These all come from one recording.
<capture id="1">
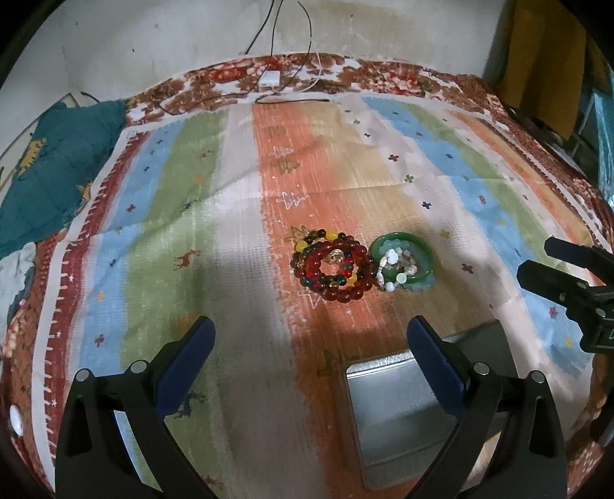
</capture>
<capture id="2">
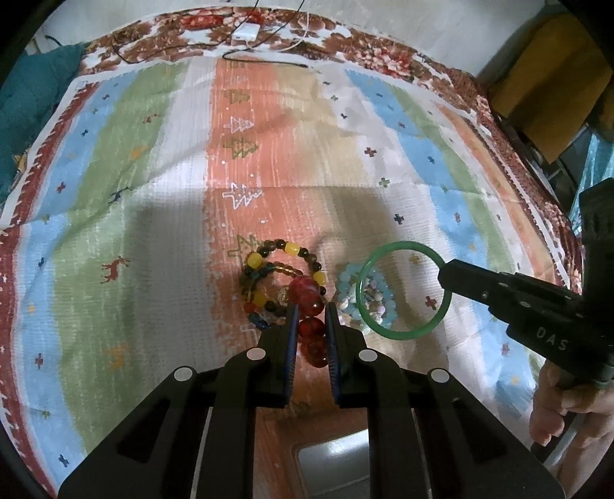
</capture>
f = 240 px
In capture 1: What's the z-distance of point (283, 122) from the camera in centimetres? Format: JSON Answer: {"answer_cm": 44.5}
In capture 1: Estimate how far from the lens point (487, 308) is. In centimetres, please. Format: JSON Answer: {"answer_cm": 21.6}
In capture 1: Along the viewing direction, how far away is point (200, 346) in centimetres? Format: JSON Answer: {"answer_cm": 8.9}
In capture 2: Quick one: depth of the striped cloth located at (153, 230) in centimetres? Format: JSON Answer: {"answer_cm": 19.6}
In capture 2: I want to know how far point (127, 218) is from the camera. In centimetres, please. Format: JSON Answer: {"answer_cm": 18.6}
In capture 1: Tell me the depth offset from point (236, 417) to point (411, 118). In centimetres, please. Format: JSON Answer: {"answer_cm": 36.3}
